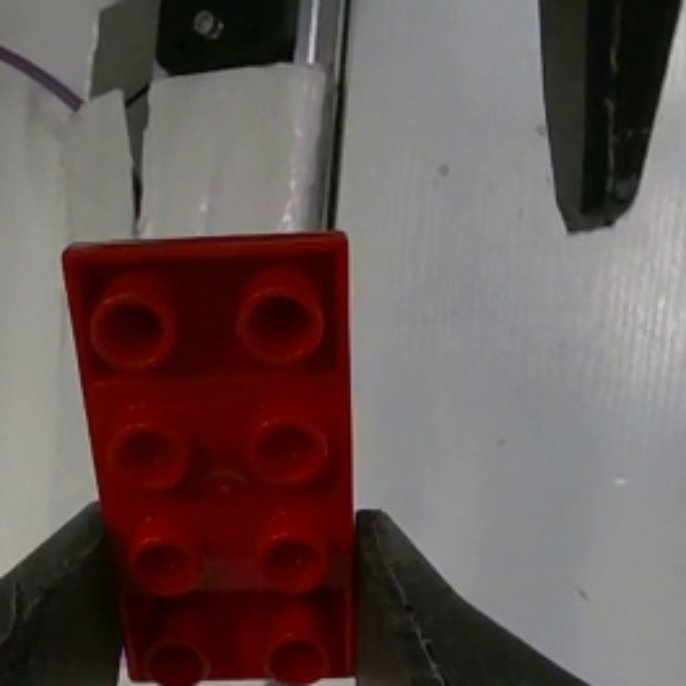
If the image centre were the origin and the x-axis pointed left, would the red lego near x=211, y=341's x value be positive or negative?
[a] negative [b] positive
[b]
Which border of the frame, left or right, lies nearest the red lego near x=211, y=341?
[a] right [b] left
[b]
